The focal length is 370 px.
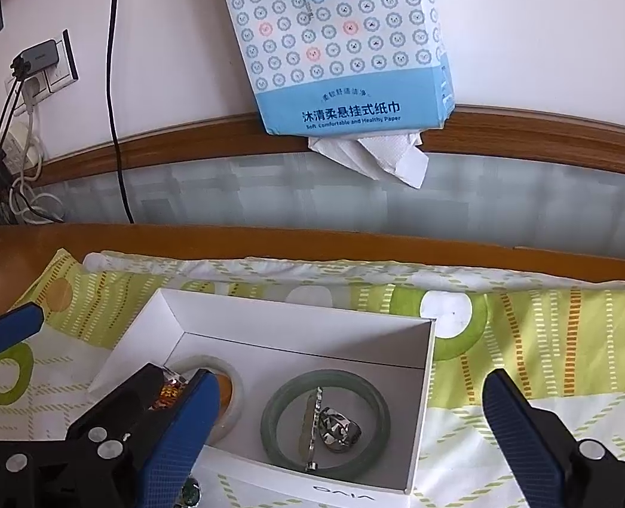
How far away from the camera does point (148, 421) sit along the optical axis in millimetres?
82

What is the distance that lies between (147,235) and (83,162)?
0.194 metres

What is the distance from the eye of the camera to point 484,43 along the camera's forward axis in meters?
0.259

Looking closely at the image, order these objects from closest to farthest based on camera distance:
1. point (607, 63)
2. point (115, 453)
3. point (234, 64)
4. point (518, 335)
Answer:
point (115, 453)
point (518, 335)
point (607, 63)
point (234, 64)

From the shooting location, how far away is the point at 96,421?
0.101 meters

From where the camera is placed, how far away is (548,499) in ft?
0.172

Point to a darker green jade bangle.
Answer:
(272, 420)

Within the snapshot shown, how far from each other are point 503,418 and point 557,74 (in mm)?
312

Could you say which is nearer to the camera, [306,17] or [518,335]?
[518,335]

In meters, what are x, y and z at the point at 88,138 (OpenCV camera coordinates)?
(-0.356, -0.185, 0.484)

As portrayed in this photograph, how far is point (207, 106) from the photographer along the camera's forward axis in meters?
0.399

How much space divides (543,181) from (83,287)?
1.547 feet

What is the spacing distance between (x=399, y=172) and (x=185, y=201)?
306 millimetres

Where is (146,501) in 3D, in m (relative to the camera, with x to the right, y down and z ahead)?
(-0.039, 0.053, 0.062)

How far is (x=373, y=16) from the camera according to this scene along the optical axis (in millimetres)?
212

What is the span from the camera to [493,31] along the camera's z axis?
25.0cm

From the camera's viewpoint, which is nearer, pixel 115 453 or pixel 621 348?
pixel 115 453

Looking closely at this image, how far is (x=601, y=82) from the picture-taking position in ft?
0.756

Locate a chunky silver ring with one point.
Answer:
(339,427)
